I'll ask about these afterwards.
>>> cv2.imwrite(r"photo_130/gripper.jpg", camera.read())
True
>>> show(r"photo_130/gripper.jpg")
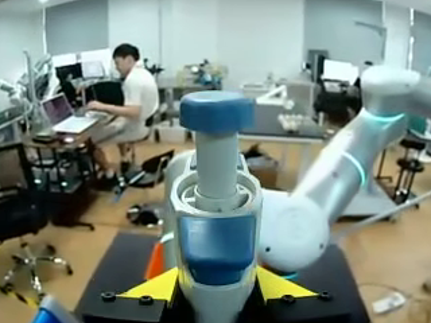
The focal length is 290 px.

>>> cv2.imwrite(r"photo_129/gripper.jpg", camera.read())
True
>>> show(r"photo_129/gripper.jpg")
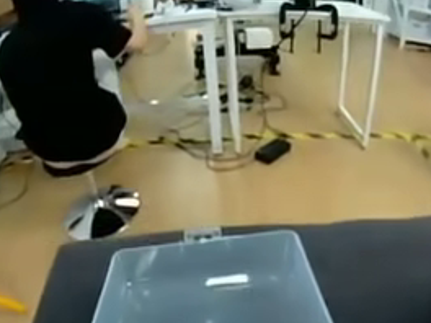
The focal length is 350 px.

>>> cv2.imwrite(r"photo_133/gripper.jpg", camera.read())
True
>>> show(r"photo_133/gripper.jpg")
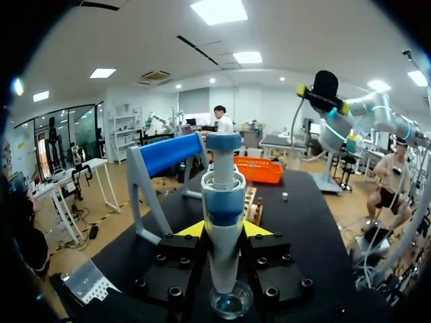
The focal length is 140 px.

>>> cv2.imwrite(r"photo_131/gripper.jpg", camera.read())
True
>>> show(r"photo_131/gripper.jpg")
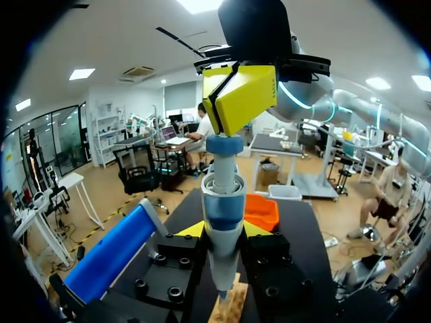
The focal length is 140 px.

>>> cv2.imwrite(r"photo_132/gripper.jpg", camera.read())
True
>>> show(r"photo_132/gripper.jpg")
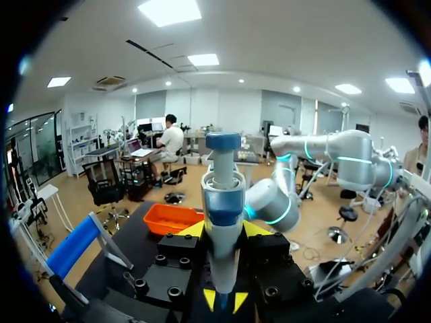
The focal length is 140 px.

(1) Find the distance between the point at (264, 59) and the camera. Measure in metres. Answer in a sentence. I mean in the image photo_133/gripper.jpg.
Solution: The distance between the lens and the point at (264, 59) is 2.60 m.
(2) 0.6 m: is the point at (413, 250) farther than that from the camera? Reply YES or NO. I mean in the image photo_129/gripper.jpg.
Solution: NO
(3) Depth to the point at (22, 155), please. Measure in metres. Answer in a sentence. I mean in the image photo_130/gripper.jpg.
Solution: The point at (22, 155) appears at a camera distance of 1.20 m.
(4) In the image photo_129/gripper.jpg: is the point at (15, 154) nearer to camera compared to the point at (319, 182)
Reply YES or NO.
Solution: NO
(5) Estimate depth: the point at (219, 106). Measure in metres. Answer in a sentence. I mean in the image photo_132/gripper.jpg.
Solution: The distance between the camera and the point at (219, 106) comes out to 4.89 m.
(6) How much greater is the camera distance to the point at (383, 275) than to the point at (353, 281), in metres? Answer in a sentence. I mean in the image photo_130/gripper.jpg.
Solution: The point at (383, 275) is more remote from the camera than the point at (353, 281) by 0.92 m.
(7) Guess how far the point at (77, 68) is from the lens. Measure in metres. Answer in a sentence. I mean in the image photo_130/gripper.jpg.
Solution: The point at (77, 68) sits 5.15 m from the camera.
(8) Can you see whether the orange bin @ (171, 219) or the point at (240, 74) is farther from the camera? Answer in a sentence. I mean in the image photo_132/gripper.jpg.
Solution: Ranking the orange bin @ (171, 219) and the point at (240, 74) by depth, the farther comes out as the point at (240, 74).
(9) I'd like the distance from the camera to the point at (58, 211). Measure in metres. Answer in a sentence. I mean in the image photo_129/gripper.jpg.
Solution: Seen from the camera, the point at (58, 211) lies at a depth of 1.58 m.
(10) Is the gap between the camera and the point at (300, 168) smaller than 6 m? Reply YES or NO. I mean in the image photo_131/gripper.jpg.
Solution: YES
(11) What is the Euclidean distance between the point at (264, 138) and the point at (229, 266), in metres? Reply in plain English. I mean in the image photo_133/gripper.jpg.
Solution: Straight-line distance, the point at (264, 138) to the point at (229, 266): 2.44 m.
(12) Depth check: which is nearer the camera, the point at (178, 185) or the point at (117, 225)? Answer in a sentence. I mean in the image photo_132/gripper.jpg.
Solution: Of the point at (178, 185) and the point at (117, 225), the one in front from the camera's view is the point at (117, 225).
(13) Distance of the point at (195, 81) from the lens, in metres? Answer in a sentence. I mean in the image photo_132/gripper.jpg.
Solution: The distance between the camera and the point at (195, 81) comes out to 3.98 m.
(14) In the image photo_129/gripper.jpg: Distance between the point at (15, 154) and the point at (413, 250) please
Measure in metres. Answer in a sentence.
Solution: Between the point at (15, 154) and the point at (413, 250), the distance is 2.45 m.
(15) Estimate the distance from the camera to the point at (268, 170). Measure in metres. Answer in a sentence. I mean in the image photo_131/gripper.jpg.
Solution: From the lens, the point at (268, 170) is about 2.23 m away.
